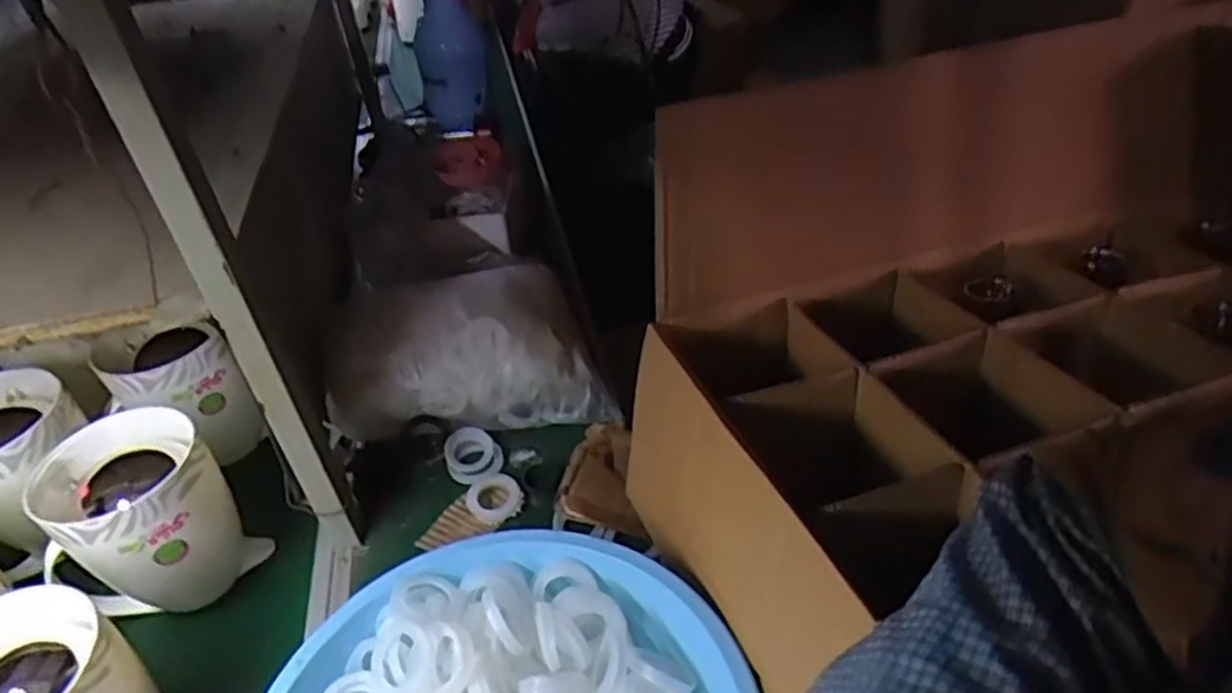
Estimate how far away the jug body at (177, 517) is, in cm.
79.2
